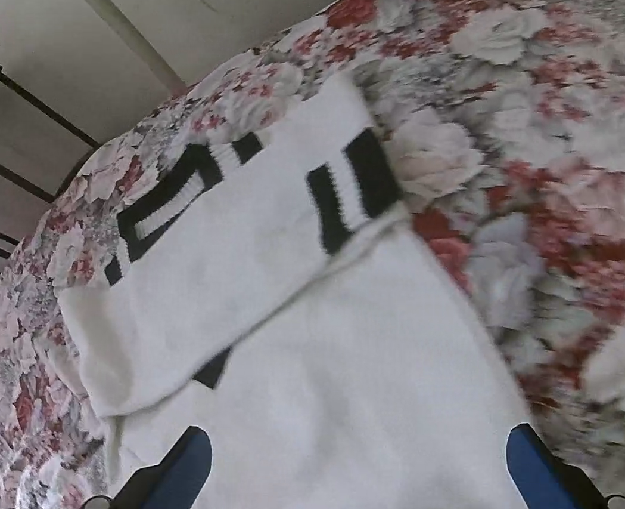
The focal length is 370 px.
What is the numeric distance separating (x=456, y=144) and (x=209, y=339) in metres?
0.236

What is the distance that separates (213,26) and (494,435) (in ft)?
2.894

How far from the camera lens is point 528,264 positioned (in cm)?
17.7

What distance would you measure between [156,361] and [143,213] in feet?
0.567

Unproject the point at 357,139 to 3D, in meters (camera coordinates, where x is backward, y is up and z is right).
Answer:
(-0.251, 0.082, 0.030)

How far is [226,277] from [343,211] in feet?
0.351

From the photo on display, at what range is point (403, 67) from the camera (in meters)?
0.292

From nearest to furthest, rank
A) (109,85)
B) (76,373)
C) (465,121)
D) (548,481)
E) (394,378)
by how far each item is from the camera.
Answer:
(548,481), (394,378), (465,121), (76,373), (109,85)

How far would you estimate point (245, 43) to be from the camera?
76.0 cm

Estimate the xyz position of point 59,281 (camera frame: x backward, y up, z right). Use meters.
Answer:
(-0.449, -0.019, -0.378)

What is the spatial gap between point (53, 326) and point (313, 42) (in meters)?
0.466

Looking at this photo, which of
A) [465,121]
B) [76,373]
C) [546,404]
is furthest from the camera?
[76,373]

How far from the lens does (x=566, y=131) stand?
0.668 ft

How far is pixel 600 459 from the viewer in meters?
0.101

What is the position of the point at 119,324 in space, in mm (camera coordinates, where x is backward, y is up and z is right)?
(-334, -62, -200)

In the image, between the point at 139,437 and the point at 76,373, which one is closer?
the point at 139,437

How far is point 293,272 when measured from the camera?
0.257 meters

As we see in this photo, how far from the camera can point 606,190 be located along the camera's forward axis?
0.173m

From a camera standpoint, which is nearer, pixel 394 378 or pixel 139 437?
pixel 394 378

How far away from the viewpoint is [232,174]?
0.328m

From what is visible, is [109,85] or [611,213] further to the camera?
[109,85]

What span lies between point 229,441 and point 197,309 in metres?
0.110

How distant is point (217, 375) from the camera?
0.262 metres
